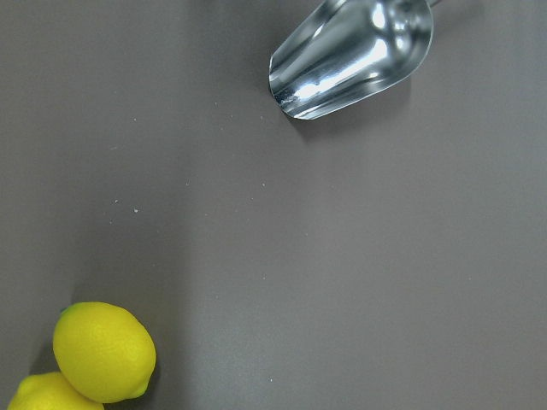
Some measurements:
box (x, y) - No box visible.
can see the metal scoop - True.
